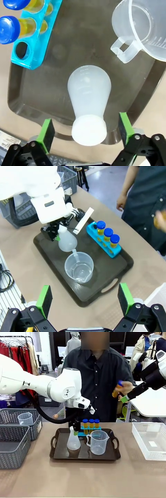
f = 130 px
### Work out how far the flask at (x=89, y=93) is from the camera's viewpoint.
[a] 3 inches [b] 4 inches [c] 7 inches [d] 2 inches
c

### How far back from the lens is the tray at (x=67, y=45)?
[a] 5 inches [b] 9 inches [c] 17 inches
b

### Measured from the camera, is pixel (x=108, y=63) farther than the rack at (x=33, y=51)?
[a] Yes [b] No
a

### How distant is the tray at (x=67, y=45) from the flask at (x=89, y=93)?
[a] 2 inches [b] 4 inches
b

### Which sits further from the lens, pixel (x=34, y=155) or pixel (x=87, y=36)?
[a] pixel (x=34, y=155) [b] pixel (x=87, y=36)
b

